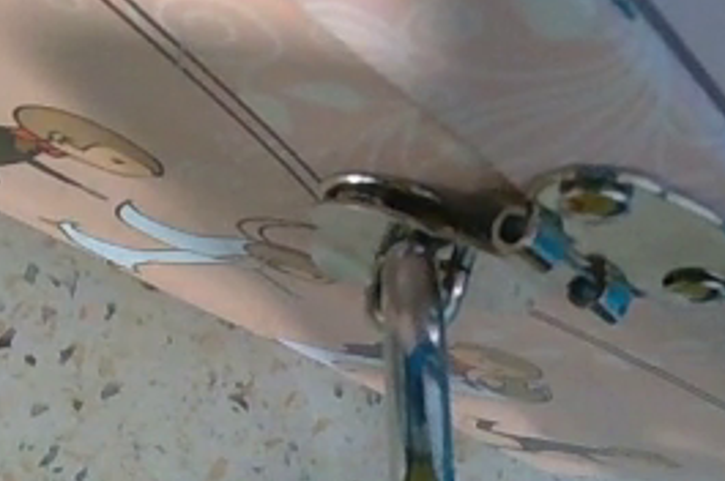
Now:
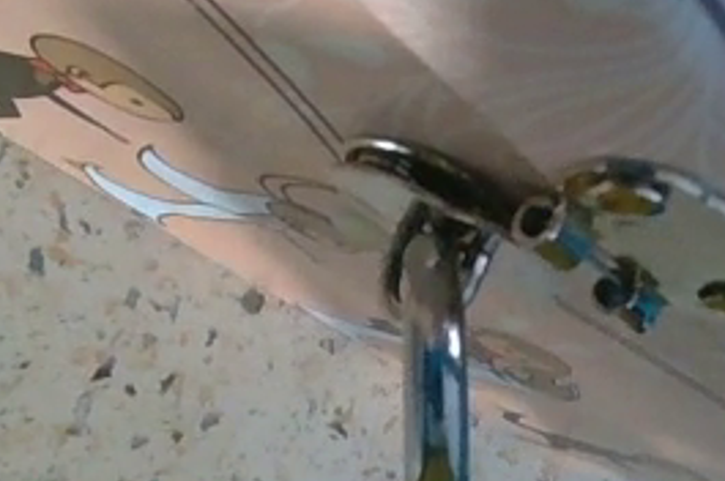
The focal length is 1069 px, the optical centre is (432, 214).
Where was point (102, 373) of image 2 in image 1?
[2, 342]
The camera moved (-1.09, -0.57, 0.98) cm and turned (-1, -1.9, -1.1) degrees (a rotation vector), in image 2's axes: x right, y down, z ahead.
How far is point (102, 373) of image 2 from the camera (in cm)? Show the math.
Match in image 1: (2, 342)
Lens distortion: small
Without the rotation = (2, 342) rotated by (1, 1.9, 1.1) degrees = (41, 314)
Parallax in x = 41 - 102 = -61 px
Pixels from centre = 41 - 432 = -391 px
Depth = (focal length * move right - pixels from centre * move ahead) / parallax = (1069 * (-1.09) - (-391) * 0.98) / (-61) = (-1165.21 - (-383.18)) / (-61) = -782.03 / (-61) = 12.8 cm
